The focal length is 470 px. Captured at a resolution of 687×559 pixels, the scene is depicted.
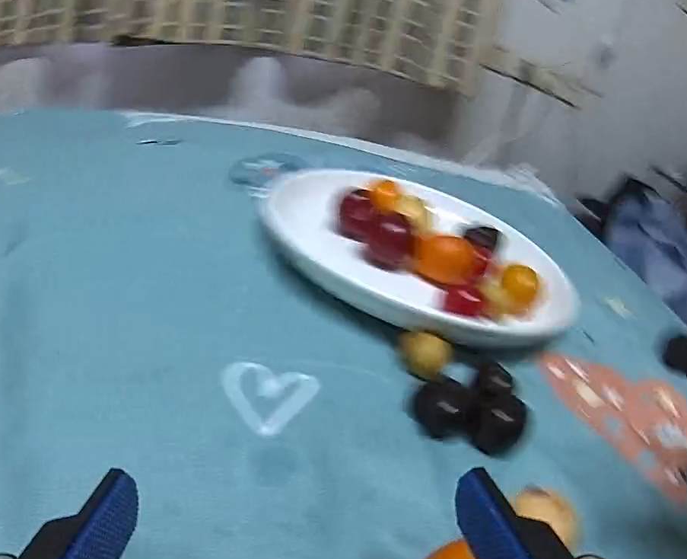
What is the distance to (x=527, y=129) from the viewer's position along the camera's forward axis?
1.231 m

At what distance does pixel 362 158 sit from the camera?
621 millimetres

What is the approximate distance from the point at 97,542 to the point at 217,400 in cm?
13.1

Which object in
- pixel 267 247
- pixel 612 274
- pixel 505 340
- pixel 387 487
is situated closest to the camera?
pixel 387 487

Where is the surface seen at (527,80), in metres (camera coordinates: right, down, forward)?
(0.522, -0.570, 1.163)

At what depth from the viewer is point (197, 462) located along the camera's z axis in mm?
173

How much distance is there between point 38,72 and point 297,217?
0.998 metres

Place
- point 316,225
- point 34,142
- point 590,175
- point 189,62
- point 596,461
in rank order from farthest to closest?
point 590,175
point 189,62
point 34,142
point 316,225
point 596,461

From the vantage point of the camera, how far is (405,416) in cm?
22.8

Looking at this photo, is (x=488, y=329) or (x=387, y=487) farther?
(x=488, y=329)

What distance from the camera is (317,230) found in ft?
1.239

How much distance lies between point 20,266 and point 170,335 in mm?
117

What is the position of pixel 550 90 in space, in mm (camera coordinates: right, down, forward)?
(602, -560, 1184)

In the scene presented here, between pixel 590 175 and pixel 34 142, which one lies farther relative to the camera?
pixel 590 175

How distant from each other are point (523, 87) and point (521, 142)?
0.525 ft

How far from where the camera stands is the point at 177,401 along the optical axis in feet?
0.646

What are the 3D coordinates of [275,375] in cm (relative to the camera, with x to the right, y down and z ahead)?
(-3.4, 4.8, 23.0)

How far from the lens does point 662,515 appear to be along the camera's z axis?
19.8 cm

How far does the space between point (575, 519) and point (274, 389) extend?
15.4cm

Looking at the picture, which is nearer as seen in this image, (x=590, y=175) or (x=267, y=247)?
(x=267, y=247)

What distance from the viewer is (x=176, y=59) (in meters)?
0.984

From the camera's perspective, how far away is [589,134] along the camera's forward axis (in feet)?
4.143

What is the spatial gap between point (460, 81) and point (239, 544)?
1079mm
